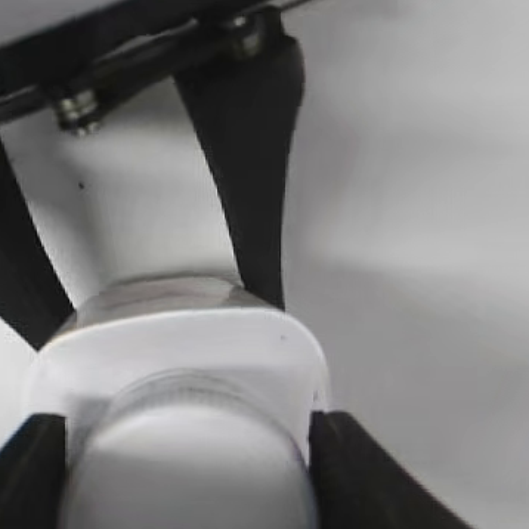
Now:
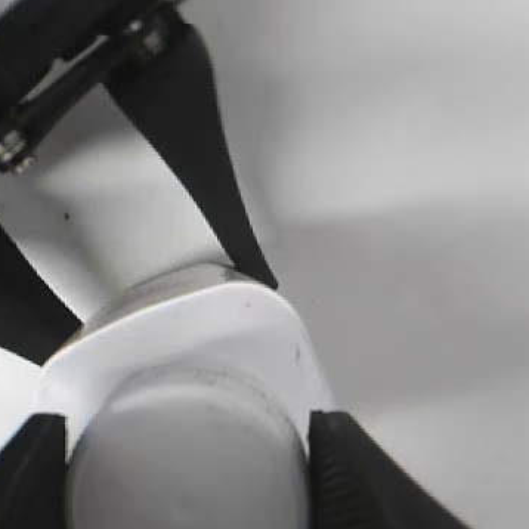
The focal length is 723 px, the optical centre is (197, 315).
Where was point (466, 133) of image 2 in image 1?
[503, 219]
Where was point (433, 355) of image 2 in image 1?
[411, 427]
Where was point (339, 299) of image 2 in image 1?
[335, 347]
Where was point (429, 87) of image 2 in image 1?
[481, 164]
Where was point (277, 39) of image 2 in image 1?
[347, 70]
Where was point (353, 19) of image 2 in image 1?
[427, 75]
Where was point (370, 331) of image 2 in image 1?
[356, 387]
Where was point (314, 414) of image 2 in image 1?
on the gripper
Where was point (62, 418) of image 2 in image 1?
on the gripper
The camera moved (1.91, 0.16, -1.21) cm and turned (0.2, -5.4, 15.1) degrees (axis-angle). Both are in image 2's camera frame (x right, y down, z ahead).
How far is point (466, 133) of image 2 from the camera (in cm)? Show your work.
Match in image 1: (503, 219)
Lens distortion: small
With the camera's turn undone = (503, 219) rotated by (-0.2, 5.4, -15.1) degrees = (548, 128)
Parallax in x = 548 - 466 = 82 px
Pixels from centre = 548 - 197 = 351 px
Depth = (focal length * move right - pixels from centre * move ahead) / parallax = (723 * 1.91 - 351 * (-1.21)) / 82 = (1380.93 - (-424.71)) / 82 = 1805.64 / 82 = 22.0 cm
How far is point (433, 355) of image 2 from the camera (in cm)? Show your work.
Match in image 1: (411, 427)
Lens distortion: small
With the camera's turn undone = (411, 427) rotated by (-0.2, 5.4, -15.1) degrees = (510, 363)
Parallax in x = 510 - 433 = 77 px
Pixels from centre = 510 - 197 = 313 px
Depth = (focal length * move right - pixels from centre * move ahead) / parallax = (723 * 1.91 - 313 * (-1.21)) / 77 = (1380.93 - (-378.73)) / 77 = 1759.66 / 77 = 22.9 cm
